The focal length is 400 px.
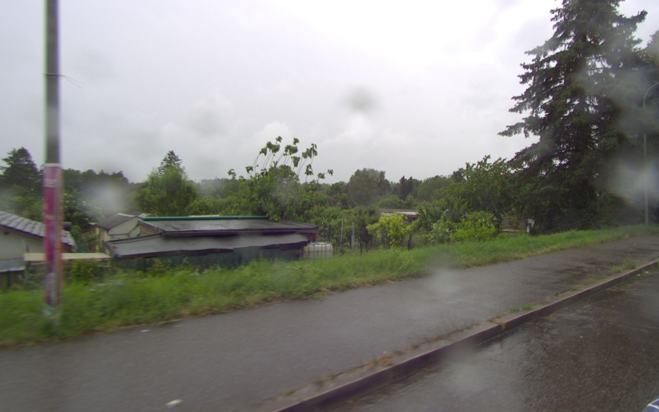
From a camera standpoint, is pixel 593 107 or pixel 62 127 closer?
pixel 62 127

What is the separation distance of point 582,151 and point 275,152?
15.4 m

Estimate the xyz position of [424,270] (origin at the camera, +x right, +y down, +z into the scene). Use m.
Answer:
(1.83, 1.20, 7.61)

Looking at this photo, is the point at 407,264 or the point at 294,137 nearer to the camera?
the point at 407,264

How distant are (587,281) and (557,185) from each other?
1421 cm

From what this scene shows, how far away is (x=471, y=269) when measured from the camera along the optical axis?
8358 mm

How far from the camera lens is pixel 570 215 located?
2250 cm

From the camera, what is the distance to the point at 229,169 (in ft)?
58.1

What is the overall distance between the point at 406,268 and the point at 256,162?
40.8 ft

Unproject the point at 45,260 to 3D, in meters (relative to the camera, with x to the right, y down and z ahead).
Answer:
(-6.29, 1.17, 9.02)

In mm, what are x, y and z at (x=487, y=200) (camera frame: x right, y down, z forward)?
(13232, -407, 32915)

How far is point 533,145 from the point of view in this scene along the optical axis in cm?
2334

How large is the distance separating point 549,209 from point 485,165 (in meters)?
10.3

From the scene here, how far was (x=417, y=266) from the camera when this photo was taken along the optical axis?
7.66 metres

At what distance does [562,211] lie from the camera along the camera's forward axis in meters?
22.8

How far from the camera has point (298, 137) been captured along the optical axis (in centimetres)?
1863

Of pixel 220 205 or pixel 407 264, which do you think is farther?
pixel 220 205

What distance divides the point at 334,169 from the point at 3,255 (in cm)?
1344

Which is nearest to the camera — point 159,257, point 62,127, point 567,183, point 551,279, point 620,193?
point 62,127

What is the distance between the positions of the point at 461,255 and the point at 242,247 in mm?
6216

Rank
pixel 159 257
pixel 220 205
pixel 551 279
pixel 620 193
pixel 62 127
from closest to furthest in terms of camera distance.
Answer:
pixel 62 127 → pixel 551 279 → pixel 159 257 → pixel 620 193 → pixel 220 205

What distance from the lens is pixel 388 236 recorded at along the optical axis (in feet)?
58.1

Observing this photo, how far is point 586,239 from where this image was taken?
46.1 feet
